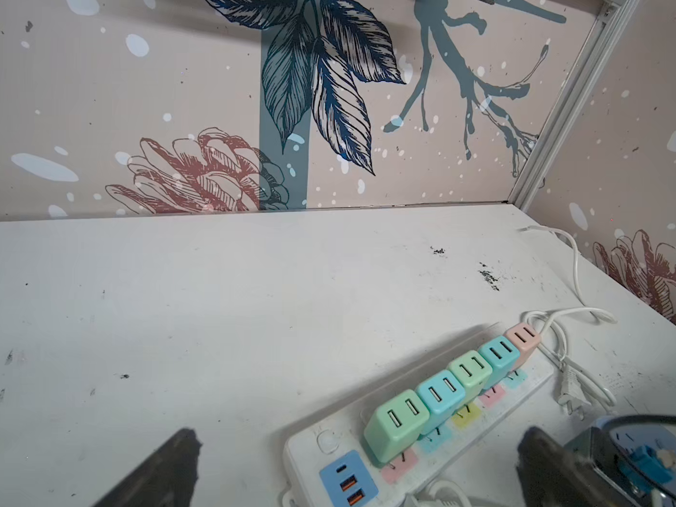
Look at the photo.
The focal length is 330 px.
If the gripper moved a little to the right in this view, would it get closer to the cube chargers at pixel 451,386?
yes
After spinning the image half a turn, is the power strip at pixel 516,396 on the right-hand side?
no
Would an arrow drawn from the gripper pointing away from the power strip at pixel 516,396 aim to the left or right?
left
